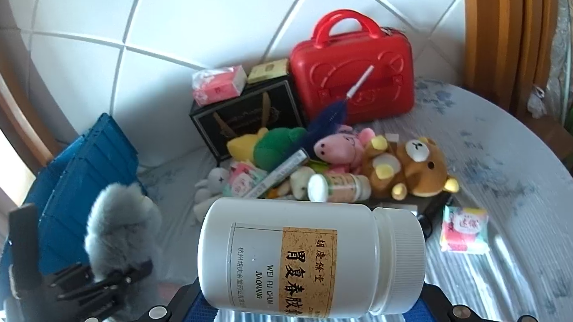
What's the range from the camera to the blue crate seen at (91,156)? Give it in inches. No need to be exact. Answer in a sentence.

Measured from the camera, the blue crate seen at (91,156) is 17 in away.

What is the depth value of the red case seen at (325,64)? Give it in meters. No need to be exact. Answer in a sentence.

In this image, the depth of the red case seen at (325,64) is roughly 0.53 m.

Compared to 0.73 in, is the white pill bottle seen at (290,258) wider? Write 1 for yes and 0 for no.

1

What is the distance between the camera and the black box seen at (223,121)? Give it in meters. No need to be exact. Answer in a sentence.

In this image, the depth of the black box seen at (223,121) is roughly 0.62 m.

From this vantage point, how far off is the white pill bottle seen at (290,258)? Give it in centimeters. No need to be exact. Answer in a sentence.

The white pill bottle seen at (290,258) is at a depth of 8 cm.

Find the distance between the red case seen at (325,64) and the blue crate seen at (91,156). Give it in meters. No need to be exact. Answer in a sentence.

The straight-line distance between the red case seen at (325,64) and the blue crate seen at (91,156) is 0.59 m.

